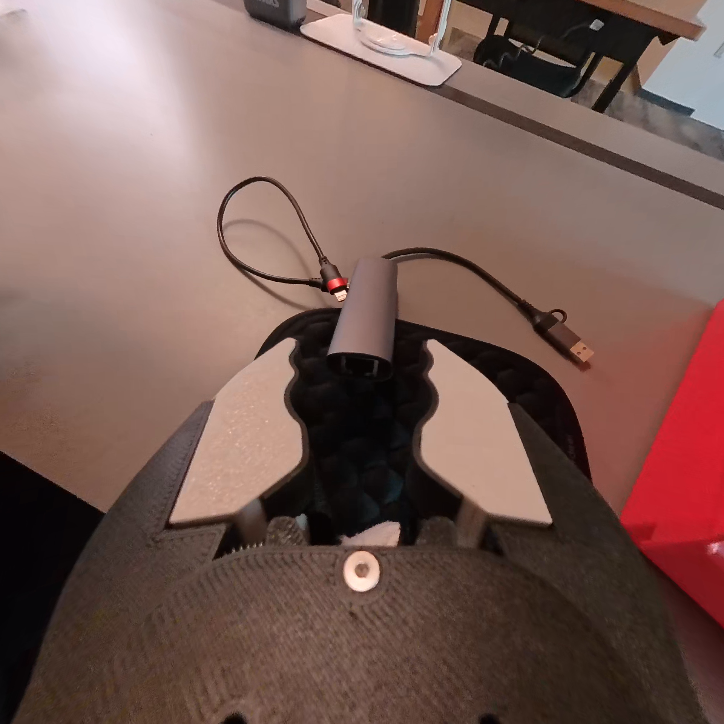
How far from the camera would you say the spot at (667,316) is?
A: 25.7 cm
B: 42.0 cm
A

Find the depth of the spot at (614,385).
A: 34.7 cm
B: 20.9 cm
B

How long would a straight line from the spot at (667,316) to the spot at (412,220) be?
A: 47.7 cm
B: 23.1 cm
B

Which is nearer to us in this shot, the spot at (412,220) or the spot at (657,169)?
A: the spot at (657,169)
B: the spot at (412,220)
B

